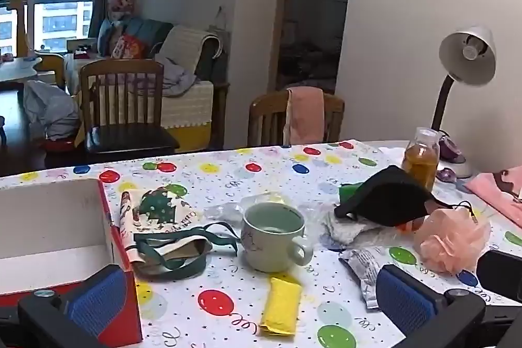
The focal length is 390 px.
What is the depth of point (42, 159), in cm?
241.5
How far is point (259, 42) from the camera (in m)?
2.387
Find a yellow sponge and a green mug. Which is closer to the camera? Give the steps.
Yellow sponge: pixel (281, 306), depth ≈ 44.3 cm
Green mug: pixel (274, 237), depth ≈ 48.9 cm
Depths: 44.3 < 48.9
Closer: yellow sponge
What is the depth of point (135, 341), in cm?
38.4
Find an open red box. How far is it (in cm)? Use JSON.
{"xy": [12, 244], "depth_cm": 46.9}
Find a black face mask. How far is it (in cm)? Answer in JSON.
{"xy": [390, 199], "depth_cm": 59.9}
